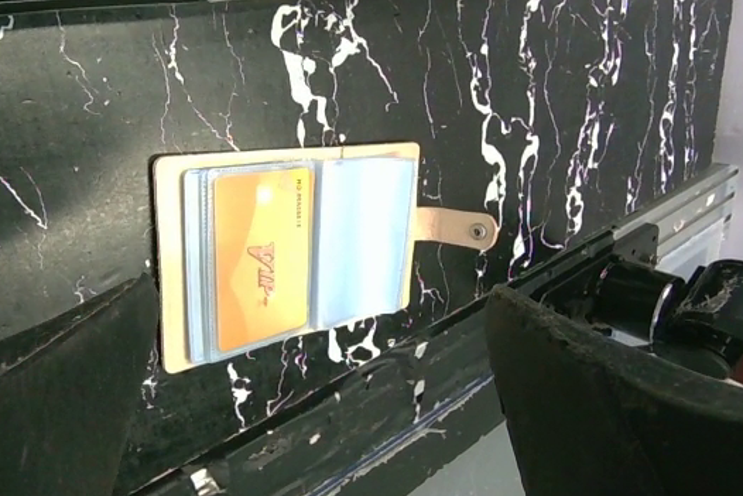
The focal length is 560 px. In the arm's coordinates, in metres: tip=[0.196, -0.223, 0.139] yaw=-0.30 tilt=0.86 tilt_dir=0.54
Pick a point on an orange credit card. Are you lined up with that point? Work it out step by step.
Orange credit card: at (264, 207)
Spot straight below the gripper: (154, 207)
Gap right in the picture ≈ 0.051 m
Gap up in the picture ≈ -0.006 m
Picture right, in the arm's axes = (cos(yaw), sin(yaw)) = (cos(-0.30), sin(-0.30)) = (0.955, -0.296)
Picture up, in the arm's axes = (-sin(yaw), cos(yaw)) = (0.296, 0.955)
Move = gap right × picture right + gap up × picture up = 0.051 × (0.955, -0.296) + (-0.006) × (0.296, 0.955) = (0.047, -0.021) m
Target = tip + move = (0.196, -0.223) + (0.047, -0.021) = (0.243, -0.244) m
Length of the move = √(0.047² + (-0.021)²) = 0.051 m
Lined up (within 0.02 m)? 0.051 ≥ 0.02, so no
